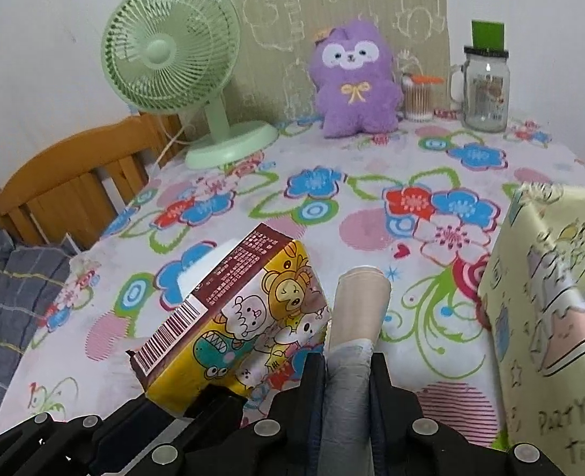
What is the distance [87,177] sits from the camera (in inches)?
29.87

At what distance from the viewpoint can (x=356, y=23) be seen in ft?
1.63

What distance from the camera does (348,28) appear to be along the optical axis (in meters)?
0.50

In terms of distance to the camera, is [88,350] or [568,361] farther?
[88,350]

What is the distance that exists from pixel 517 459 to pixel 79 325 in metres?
0.37

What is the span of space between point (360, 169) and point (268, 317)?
32.0cm

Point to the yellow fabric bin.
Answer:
(561,429)

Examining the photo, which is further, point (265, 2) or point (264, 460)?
point (265, 2)

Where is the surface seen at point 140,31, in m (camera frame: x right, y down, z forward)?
(-0.220, -0.289, 0.358)

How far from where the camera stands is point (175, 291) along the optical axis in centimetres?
29.3

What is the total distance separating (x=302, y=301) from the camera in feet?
0.41

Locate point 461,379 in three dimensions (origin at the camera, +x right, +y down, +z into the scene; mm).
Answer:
(99, 83, 163)

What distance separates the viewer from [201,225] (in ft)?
1.24

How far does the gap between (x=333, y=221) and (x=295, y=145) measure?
9.34 inches

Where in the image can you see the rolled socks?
[354, 332]

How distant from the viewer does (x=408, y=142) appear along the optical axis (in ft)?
1.47

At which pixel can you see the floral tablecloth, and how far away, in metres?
[453,213], 0.291 metres

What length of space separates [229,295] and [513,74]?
67.8cm

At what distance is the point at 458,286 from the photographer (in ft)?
0.72

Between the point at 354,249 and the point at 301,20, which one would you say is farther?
the point at 301,20
